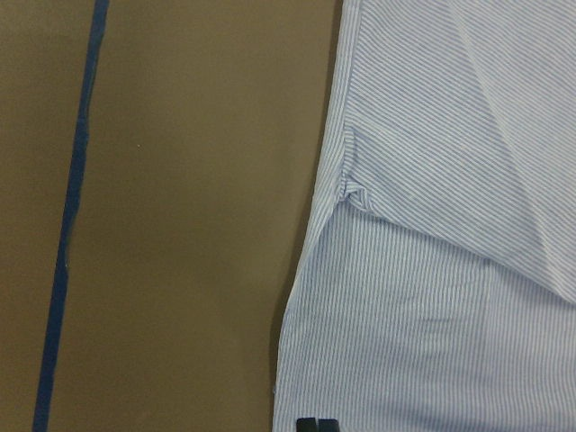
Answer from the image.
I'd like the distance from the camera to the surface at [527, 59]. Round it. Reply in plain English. It's about 27 cm away.
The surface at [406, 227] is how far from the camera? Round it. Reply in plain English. Depth: 27 cm.
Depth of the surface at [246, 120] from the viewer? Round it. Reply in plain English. About 27 cm from the camera.
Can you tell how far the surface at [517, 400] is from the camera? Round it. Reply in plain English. It's roughly 26 cm from the lens.
